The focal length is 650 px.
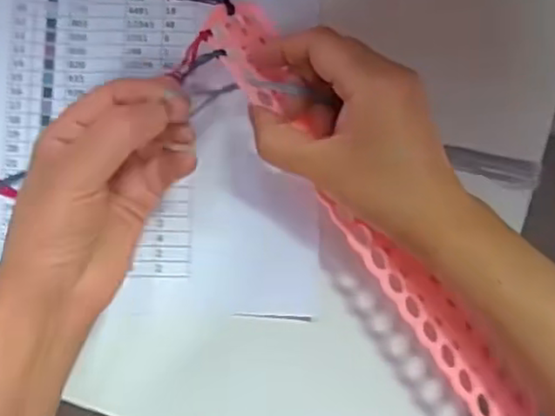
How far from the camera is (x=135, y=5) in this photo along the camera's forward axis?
0.403m

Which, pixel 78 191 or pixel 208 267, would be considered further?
pixel 208 267

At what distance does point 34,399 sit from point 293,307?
161 millimetres

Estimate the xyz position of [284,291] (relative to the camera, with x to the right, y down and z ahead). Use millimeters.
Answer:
(4, 50, 422)

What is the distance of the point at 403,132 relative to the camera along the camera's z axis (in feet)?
1.105

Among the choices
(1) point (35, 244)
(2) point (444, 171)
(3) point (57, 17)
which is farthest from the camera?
(3) point (57, 17)

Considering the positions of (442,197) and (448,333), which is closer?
(442,197)

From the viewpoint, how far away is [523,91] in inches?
16.29

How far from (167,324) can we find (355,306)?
0.117 meters

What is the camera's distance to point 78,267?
0.323 m

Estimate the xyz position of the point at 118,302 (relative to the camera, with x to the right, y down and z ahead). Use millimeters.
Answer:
(-98, 56, 413)

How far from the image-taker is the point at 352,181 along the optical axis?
340mm

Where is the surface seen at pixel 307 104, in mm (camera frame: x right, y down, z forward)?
(17, -61, 373)

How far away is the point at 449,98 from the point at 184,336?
226mm

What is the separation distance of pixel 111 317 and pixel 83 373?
0.117ft

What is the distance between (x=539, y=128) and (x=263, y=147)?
0.181 metres

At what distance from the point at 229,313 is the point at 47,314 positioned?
0.436 ft

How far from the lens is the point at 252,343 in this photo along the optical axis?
426 mm

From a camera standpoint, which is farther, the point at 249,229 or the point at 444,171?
the point at 249,229

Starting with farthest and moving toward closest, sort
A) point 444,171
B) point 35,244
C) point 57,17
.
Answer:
1. point 57,17
2. point 444,171
3. point 35,244

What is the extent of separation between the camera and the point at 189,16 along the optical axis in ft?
1.324

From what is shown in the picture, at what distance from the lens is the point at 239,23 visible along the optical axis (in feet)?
1.267

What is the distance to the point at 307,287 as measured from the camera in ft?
1.374
